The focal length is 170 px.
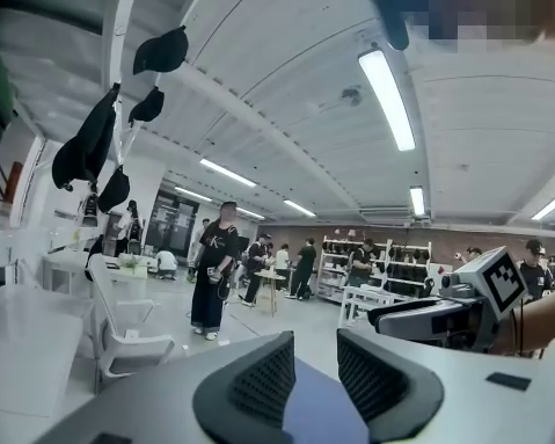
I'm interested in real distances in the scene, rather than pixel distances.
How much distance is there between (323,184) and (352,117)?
1.934 metres

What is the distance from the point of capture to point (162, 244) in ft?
15.399

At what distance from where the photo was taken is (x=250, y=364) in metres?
0.060

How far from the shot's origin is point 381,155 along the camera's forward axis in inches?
93.14

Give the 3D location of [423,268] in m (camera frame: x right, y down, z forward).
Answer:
(3.180, 0.969, 2.917)

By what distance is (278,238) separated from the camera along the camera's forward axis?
19.370 ft

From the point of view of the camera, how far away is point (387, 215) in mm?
3931

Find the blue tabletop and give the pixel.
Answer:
(327,441)

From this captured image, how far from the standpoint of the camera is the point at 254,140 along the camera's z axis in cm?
292.5

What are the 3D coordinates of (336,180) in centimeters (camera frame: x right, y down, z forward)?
(121.9, -90.6, 352.5)

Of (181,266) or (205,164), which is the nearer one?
(205,164)

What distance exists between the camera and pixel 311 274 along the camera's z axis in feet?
15.374

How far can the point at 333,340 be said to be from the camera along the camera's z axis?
2.116 m

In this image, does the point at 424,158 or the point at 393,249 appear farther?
the point at 393,249

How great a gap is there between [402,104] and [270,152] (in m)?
2.326

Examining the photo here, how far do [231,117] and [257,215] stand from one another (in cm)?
319.8

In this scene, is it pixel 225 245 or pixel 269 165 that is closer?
pixel 225 245

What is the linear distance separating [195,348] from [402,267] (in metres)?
4.190
